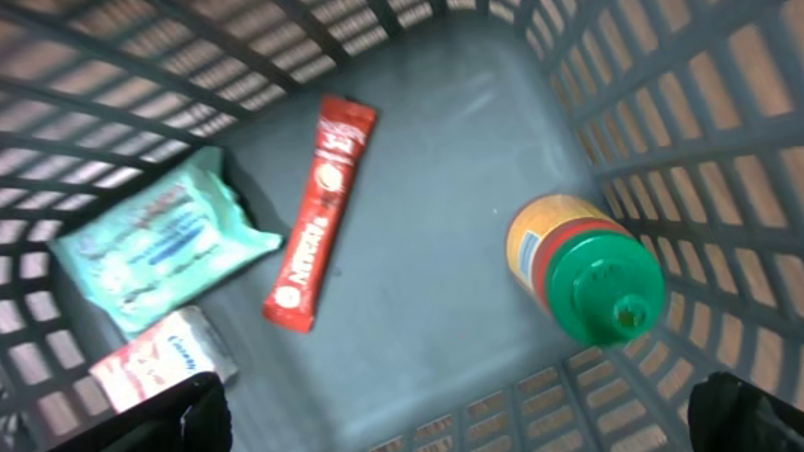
If I drag the green cap seen at x=604, y=274 straight away from the green packet seen at x=166, y=244, which way does it move in the image, left or right?
right
To move the green cap seen at x=604, y=274 onto the spot of the green packet seen at x=166, y=244 by the shortest path, which way does it go in the image, left or right?
left
Would you need to add to the basket seen at x=694, y=88's x-coordinate to reach the centre's x?
no
In a right-to-left scan of the image, is the basket seen at x=694, y=88 met before or after the midpoint?
before
